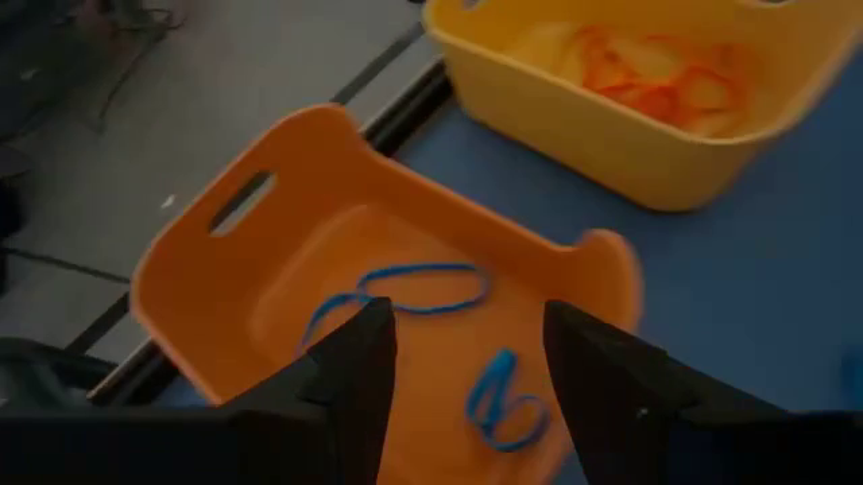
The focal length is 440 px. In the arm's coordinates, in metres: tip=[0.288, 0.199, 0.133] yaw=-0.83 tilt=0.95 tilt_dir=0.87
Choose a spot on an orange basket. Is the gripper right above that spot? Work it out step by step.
Orange basket: at (270, 256)
Going straight down, the gripper lands at: (504, 427)
Offset right in the image ≈ -0.135 m
Offset up in the image ≈ 0.102 m
Image right, in the arm's axes = (cos(yaw), sin(yaw)) = (cos(-0.83), sin(-0.83)) = (0.675, -0.738)
Image up, in the arm's axes = (-sin(yaw), cos(yaw)) = (0.738, 0.675)
Move = offset right × image right + offset up × image up = -0.135 × (0.675, -0.738) + 0.102 × (0.738, 0.675) = (-0.016, 0.168) m
Target = tip + move = (0.288, 0.199) + (-0.016, 0.168) = (0.272, 0.367) m
Length of the move = √((-0.016)² + 0.168²) = 0.169 m
Lined up (within 0.02 m)? 0.169 ≥ 0.02, so no
